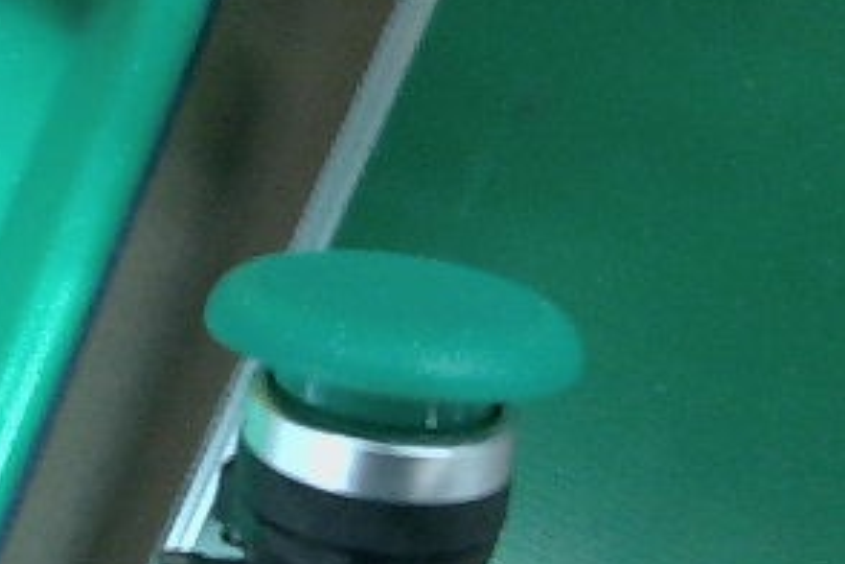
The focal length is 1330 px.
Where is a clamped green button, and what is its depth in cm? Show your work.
Location: (398, 343)
Endpoints: (207, 318), (578, 365)
Apparent size = √((578 − 207)² + (365 − 318)²) = 374 px
Actual size ≈ 4.0 cm
Depth = focal length × actual size ÷ apparent size = 1330 × 4.0 ÷ 374 = 14.2 cm
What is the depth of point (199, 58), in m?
0.27
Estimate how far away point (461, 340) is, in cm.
13.6
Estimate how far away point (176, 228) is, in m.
0.27
